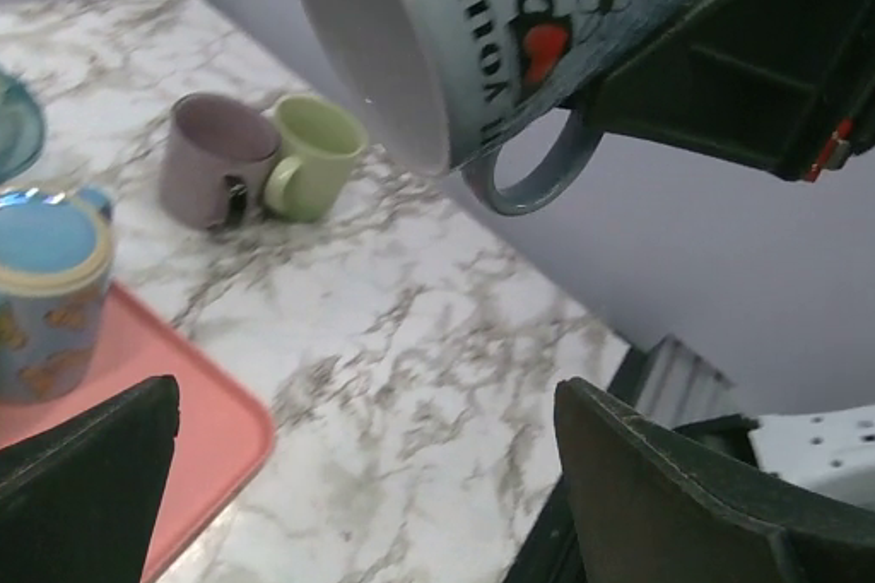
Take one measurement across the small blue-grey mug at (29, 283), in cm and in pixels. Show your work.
True span ≈ 13.3 cm
Endpoints: (29, 187), (29, 402)
Apparent span = 402 - 187 = 215 px
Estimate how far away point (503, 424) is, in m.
0.587
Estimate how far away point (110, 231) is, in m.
0.393
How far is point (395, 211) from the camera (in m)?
0.725
